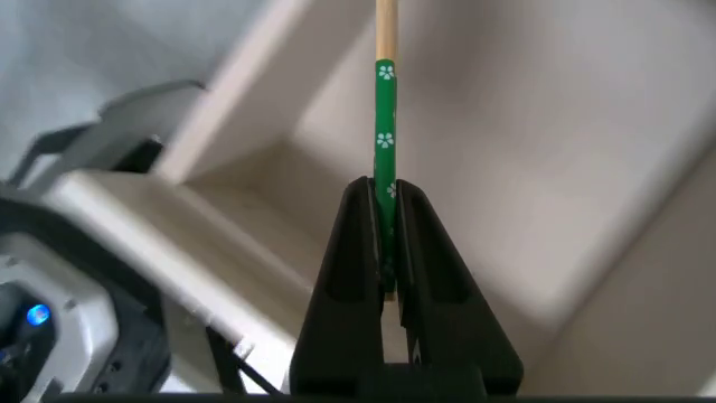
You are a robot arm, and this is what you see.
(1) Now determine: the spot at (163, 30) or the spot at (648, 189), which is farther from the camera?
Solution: the spot at (163, 30)
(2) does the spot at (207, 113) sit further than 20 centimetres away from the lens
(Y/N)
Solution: Y
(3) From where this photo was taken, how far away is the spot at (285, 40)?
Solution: 26.4 centimetres
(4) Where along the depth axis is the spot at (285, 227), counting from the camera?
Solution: 33.7 centimetres
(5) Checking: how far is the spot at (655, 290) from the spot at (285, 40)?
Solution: 32.8 centimetres
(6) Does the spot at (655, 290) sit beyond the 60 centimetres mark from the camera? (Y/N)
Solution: N
